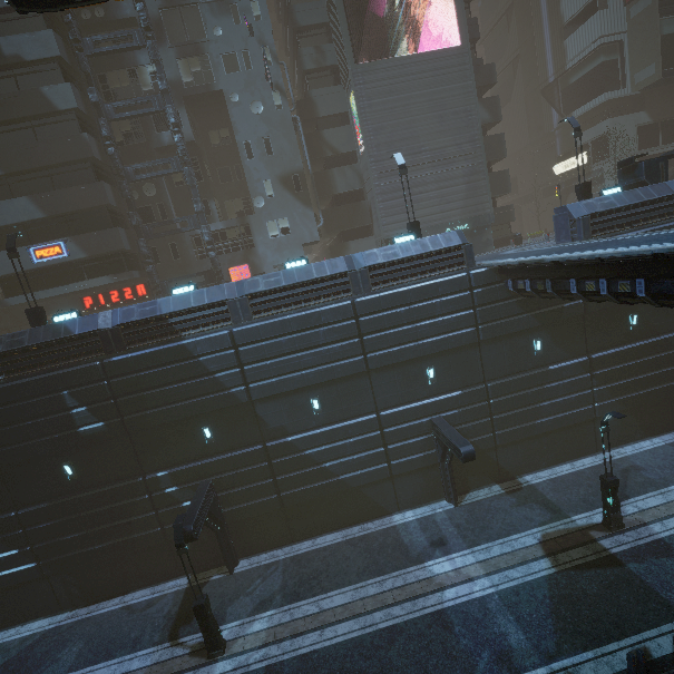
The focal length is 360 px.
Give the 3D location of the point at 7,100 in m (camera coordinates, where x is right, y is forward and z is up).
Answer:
(-20.59, 22.44, 14.75)

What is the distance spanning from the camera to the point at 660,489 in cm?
1694

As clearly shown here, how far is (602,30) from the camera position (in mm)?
35828

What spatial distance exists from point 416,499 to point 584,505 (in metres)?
8.01

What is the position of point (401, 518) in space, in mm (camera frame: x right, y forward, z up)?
(3465, 19031, -9727)

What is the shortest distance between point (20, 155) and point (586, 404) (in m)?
37.6

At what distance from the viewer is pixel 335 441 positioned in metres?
18.5

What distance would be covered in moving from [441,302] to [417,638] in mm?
13819

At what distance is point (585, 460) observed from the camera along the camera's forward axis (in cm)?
2013

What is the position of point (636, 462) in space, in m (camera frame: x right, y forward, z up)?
(16.09, 19.03, -6.76)

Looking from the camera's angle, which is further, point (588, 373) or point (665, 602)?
point (588, 373)

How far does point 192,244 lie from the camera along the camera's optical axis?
27981 millimetres

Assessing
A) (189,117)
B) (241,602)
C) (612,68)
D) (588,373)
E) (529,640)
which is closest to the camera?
(529,640)

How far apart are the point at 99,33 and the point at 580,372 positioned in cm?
3906

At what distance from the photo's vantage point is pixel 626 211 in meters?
18.8

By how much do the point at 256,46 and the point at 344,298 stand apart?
72.6 ft

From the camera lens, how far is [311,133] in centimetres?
2901

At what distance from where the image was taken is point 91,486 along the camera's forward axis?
17.4 m

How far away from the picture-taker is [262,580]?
17119mm

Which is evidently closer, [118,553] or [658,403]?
[118,553]

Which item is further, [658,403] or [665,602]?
[658,403]

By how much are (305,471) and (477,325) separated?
11640mm

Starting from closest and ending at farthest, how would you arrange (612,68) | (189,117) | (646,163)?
(646,163), (189,117), (612,68)
